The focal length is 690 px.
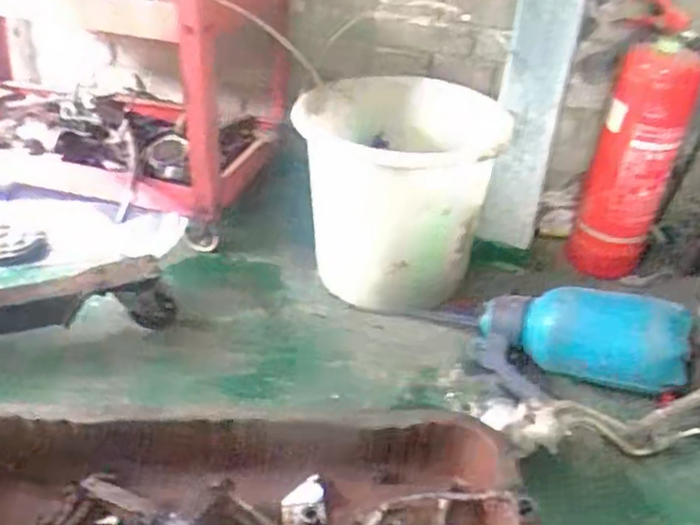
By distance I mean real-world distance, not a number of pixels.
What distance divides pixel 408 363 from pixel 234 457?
0.317 meters

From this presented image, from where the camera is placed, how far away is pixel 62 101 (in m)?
1.403

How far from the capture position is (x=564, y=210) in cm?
132.4

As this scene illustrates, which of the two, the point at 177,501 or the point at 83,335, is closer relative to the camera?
the point at 177,501

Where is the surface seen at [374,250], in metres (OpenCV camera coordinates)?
(0.039, -0.019, 1.085)

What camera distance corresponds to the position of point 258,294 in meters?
1.152

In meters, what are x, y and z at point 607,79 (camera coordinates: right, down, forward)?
(0.477, -0.340, 1.272)

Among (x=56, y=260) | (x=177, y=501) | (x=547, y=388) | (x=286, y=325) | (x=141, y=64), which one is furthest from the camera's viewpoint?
(x=141, y=64)

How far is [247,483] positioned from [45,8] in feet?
2.610

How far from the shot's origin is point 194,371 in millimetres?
1002

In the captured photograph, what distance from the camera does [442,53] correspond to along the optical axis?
1330 millimetres

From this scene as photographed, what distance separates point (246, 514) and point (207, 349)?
0.354 m

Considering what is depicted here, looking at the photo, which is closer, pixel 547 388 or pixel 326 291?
pixel 547 388

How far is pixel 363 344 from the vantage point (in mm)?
1054

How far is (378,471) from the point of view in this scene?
790 millimetres

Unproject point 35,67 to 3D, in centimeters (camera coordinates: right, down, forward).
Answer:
(-67.8, -42.0, 147.6)

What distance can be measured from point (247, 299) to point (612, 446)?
59.8 centimetres

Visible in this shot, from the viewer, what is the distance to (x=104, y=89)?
1453mm

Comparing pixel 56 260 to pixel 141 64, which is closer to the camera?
pixel 56 260

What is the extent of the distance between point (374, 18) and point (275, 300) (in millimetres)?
560

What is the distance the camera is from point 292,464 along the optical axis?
0.798 metres

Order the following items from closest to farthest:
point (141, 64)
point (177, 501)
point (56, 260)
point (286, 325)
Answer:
point (177, 501), point (286, 325), point (56, 260), point (141, 64)

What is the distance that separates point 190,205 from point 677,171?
0.809 metres
